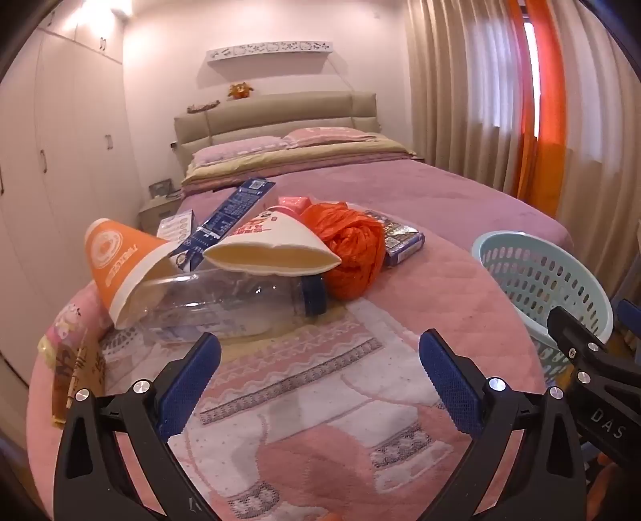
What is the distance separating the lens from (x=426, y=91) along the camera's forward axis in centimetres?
184.8

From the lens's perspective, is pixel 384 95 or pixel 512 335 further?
pixel 384 95

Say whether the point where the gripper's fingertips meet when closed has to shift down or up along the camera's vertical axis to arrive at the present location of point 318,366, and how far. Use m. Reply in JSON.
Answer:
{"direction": "down", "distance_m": 0.038}

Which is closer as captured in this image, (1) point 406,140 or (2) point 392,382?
(2) point 392,382

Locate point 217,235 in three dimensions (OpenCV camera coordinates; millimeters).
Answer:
(-95, -27, 211)

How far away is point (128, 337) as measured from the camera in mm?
193

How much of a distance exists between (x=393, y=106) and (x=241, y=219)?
2824 millimetres

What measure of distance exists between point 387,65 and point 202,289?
2.989 m

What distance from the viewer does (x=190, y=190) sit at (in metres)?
1.358

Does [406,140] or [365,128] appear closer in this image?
[365,128]

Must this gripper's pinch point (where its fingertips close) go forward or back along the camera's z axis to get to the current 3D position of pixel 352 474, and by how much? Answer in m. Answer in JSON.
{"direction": "back", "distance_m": 0.028}

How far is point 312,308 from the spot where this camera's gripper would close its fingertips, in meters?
0.054

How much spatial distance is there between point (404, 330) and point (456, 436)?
9.5cm

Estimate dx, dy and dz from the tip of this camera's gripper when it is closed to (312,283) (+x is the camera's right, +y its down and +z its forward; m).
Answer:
(-0.006, -0.022, 0.049)

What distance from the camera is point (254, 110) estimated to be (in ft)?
5.754

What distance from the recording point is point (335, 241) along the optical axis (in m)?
0.210

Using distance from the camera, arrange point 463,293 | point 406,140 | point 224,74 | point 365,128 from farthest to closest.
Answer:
1. point 406,140
2. point 365,128
3. point 224,74
4. point 463,293

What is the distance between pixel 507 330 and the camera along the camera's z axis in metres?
0.162

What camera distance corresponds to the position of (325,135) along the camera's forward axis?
1633mm

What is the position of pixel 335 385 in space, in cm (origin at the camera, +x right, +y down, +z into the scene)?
(0.9, 8.1, 15.4)

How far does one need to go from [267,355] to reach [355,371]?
0.225ft

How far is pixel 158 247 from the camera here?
0.196 m

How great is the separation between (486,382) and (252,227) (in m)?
0.184

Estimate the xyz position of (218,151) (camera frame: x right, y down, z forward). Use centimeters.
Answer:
(-72.1, -80.5, 149.6)

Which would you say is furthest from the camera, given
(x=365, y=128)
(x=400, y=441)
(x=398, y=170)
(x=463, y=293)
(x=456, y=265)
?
(x=365, y=128)

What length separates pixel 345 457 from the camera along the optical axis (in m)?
0.112
